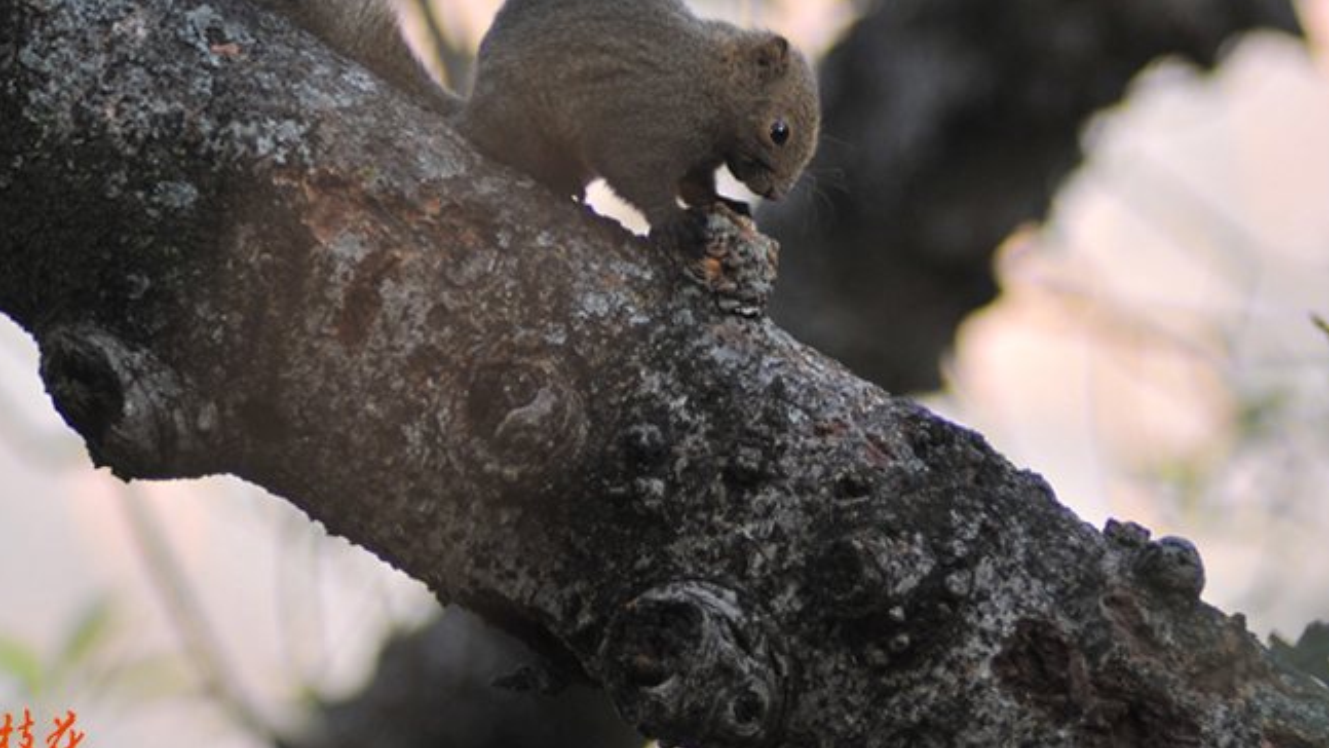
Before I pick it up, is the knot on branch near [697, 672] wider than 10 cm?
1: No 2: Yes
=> 1
